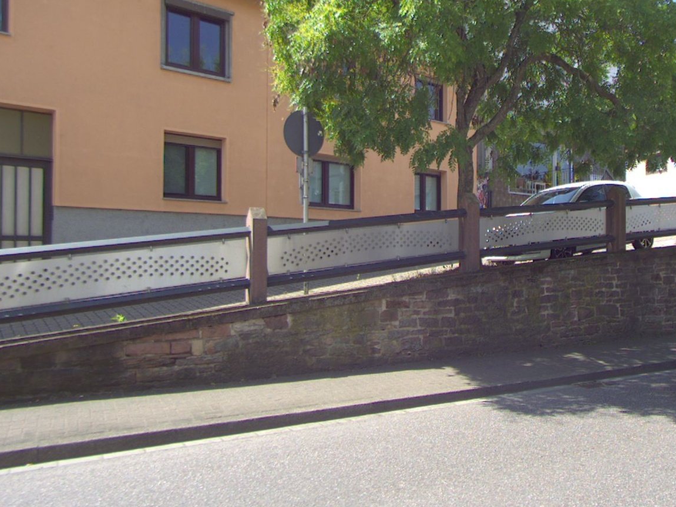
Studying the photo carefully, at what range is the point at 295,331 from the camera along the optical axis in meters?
6.86

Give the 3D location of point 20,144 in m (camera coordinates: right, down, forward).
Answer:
(-5.62, -1.87, 10.77)

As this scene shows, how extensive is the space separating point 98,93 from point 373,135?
6532mm

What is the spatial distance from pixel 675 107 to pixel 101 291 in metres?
7.85

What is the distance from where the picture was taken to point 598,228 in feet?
32.2

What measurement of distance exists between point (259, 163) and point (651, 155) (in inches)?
315

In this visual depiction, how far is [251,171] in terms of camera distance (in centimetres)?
1300

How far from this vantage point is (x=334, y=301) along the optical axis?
23.2ft

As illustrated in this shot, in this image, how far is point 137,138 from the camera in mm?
11615

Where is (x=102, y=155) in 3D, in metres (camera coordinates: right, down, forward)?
(-4.40, -1.77, 11.26)

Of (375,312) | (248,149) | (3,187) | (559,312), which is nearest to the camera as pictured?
(375,312)

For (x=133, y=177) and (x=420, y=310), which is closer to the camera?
(x=420, y=310)

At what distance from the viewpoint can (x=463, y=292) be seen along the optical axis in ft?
25.8

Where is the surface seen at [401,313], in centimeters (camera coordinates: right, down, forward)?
(84, 75, 751)

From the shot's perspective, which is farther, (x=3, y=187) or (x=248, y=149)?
(x=248, y=149)

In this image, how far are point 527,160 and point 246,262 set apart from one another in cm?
556

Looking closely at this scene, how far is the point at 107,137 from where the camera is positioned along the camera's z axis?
11.3m

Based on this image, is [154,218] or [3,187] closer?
[3,187]

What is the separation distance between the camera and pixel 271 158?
43.6 feet

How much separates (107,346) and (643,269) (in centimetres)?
838

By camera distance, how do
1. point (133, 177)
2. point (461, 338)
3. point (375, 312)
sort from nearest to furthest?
1. point (375, 312)
2. point (461, 338)
3. point (133, 177)

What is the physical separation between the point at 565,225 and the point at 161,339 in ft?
23.8

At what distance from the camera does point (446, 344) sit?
7713 millimetres
